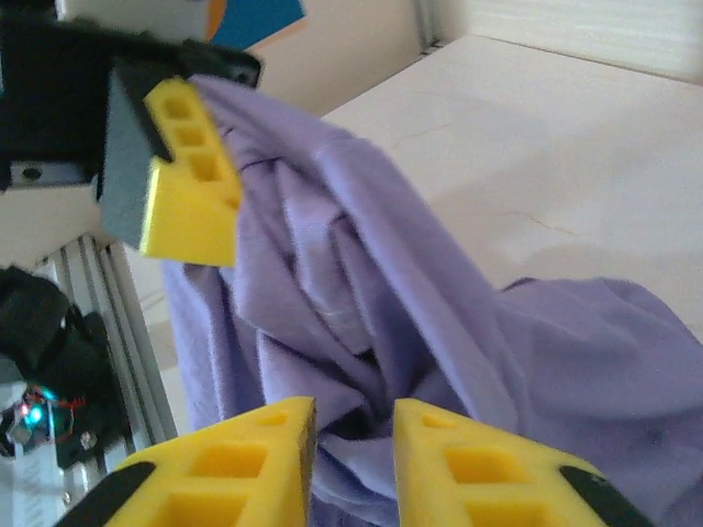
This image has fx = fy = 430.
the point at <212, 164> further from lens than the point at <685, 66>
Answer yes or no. no
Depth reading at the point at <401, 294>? 0.118 m
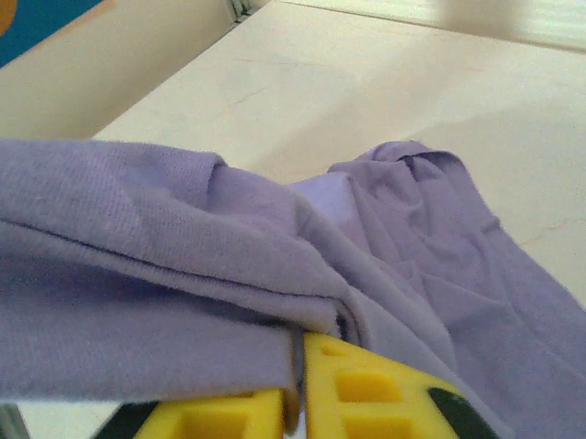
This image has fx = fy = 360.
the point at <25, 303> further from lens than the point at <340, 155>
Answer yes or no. no
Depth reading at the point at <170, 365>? 0.061 m
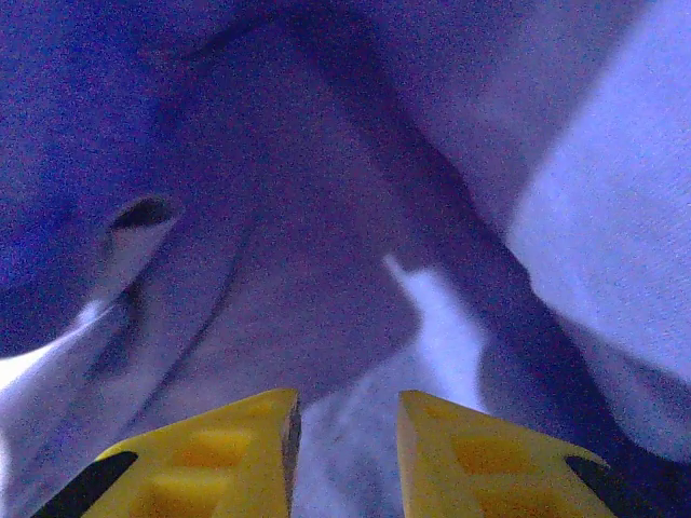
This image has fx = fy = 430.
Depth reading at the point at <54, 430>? 0.130 m
